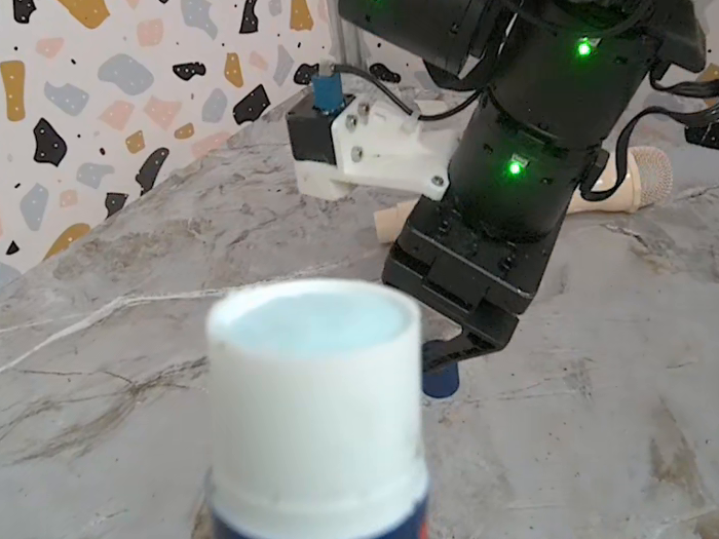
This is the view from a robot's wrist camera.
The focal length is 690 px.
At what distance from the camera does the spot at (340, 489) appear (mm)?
69 millimeters
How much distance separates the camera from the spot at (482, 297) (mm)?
320 millimeters
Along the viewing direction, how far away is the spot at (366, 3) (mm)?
273 millimeters
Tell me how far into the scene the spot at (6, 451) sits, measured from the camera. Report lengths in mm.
456 millimeters
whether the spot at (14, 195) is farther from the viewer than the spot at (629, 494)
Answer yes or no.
yes
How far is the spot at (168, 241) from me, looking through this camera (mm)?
614 millimeters
